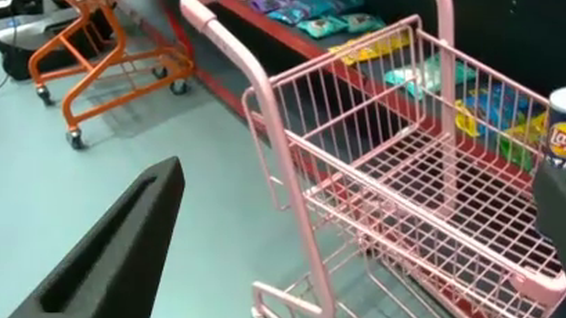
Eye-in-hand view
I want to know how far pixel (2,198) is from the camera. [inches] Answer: 65.9 inches.
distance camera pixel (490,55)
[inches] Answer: 43.7 inches.
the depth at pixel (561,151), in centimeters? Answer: 51.6 centimeters.
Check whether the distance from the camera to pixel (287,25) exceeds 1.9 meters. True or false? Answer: False.
